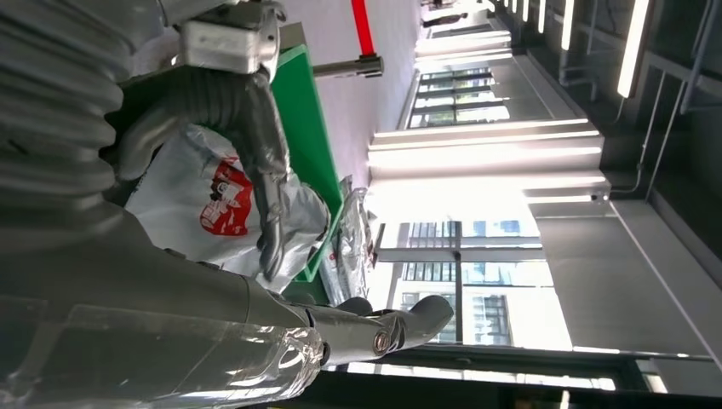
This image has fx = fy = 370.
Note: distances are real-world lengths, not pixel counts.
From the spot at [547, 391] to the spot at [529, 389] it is 2.0 cm.
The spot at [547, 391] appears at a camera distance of 41.5 cm.
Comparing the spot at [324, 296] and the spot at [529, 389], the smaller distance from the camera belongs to the spot at [529, 389].
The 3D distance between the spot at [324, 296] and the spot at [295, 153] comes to 44.0 cm.
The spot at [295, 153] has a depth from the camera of 86.6 cm.
